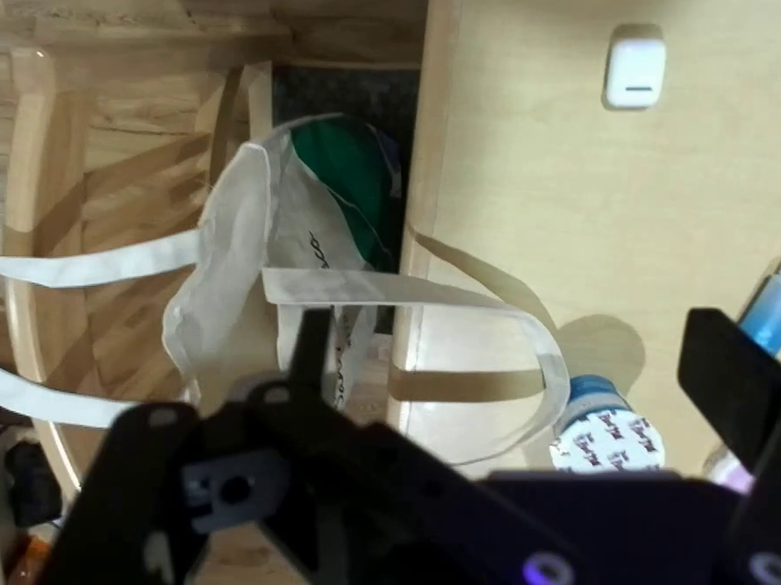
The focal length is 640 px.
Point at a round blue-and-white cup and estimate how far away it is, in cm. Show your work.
Location: (607, 444)
Opposite edges: (557, 424), (651, 424)
Size in pixels = 651 - 557 = 94 px
Physical size ~ 8.3 cm
Distance from the camera = focal length * physical size / size in pixels = 640 * 8.3 / 94 = 56.5 cm
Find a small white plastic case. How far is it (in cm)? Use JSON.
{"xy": [635, 71], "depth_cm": 51.4}
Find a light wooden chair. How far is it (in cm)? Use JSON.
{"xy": [27, 217], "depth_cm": 51.2}
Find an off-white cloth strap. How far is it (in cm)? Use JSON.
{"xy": [432, 289], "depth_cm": 59.4}
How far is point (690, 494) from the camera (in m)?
0.094
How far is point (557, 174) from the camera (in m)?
0.566
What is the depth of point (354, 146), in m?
0.748
